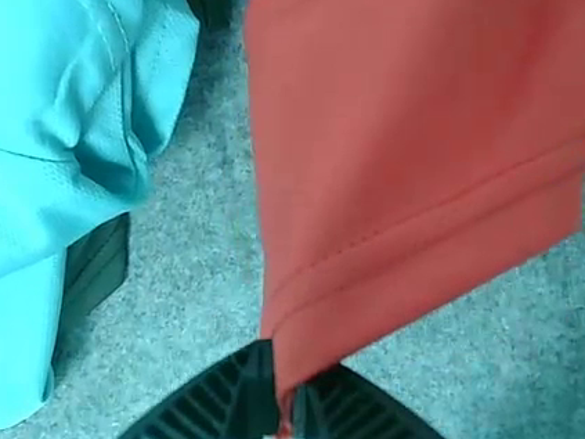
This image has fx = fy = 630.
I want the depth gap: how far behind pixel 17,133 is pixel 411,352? 6.5 cm.
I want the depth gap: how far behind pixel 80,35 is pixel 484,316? 6.3 cm.
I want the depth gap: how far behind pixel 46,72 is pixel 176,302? 8.5 cm.
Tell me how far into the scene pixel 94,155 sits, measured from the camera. 17.2 cm.
